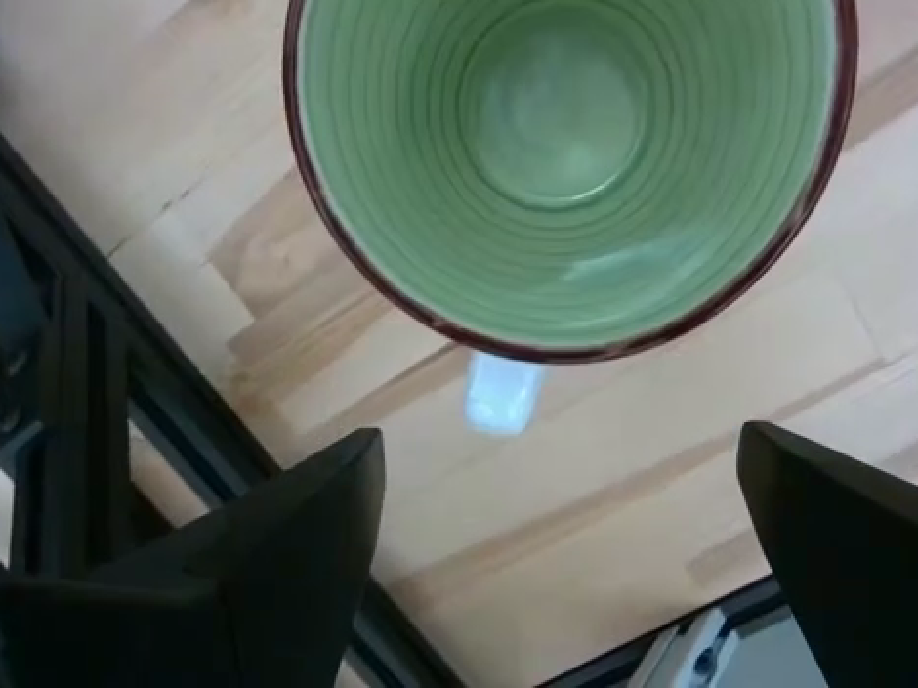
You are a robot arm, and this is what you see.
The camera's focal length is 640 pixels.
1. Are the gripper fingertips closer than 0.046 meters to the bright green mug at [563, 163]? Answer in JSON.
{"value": false}
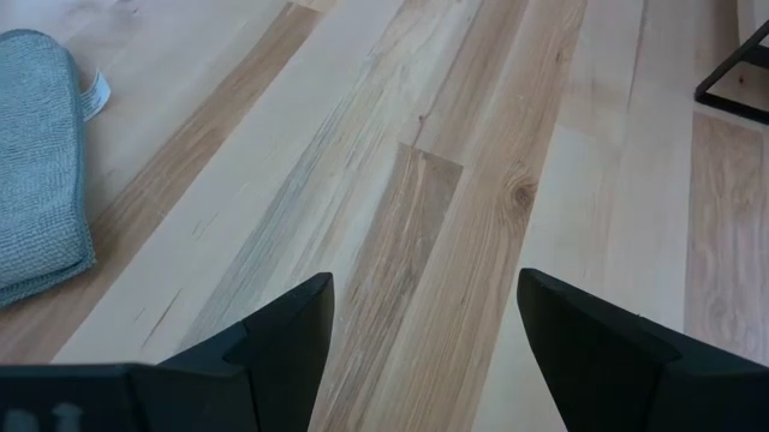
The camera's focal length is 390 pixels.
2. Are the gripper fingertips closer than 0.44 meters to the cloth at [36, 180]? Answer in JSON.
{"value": true}
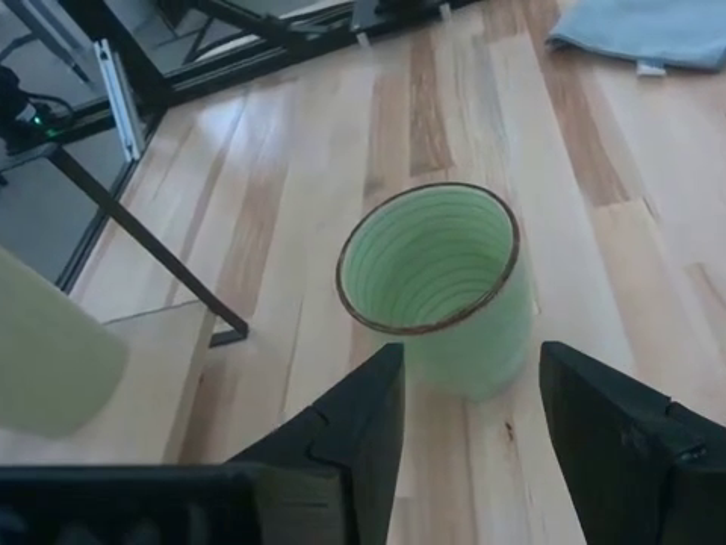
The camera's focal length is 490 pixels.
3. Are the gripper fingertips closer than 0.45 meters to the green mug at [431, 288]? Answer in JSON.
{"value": true}
